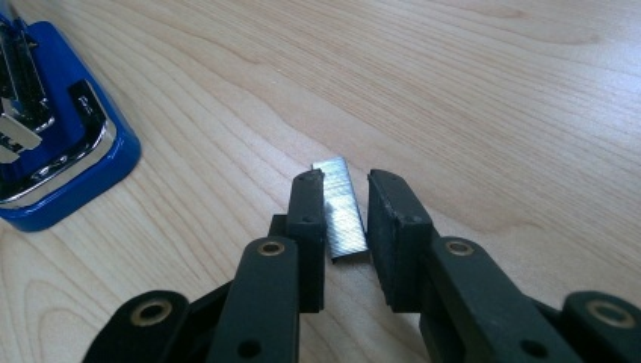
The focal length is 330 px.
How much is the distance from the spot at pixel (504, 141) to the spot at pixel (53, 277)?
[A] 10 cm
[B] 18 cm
B
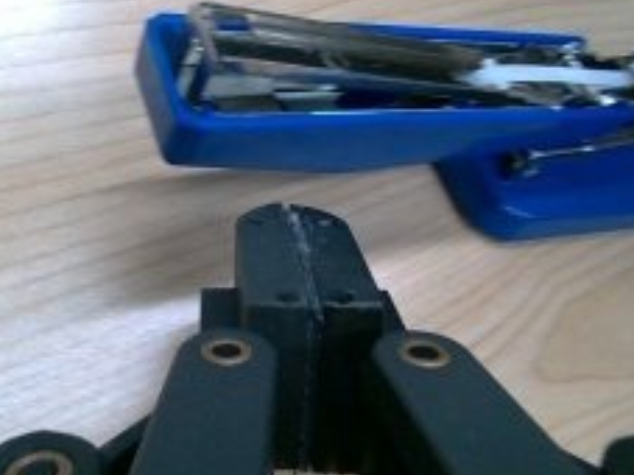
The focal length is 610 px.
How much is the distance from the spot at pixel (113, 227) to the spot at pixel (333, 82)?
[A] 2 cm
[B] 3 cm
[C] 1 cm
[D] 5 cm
D
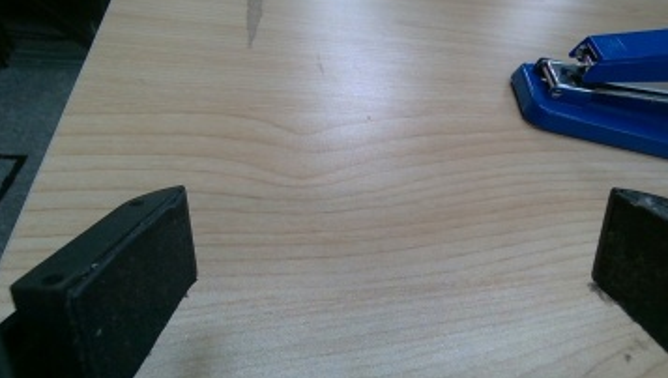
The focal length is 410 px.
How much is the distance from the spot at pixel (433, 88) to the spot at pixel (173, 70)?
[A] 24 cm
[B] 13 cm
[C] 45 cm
B
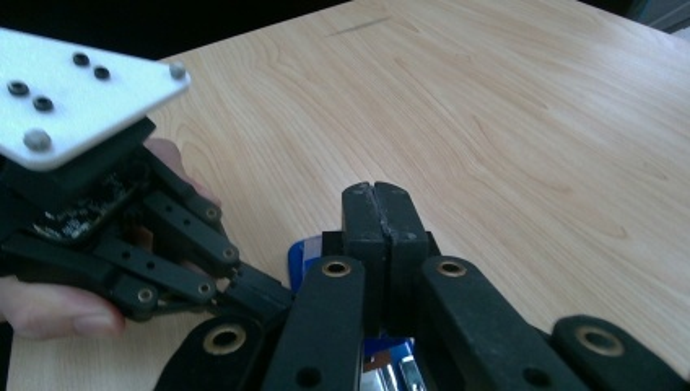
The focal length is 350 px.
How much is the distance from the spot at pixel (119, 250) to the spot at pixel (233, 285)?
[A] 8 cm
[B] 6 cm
B
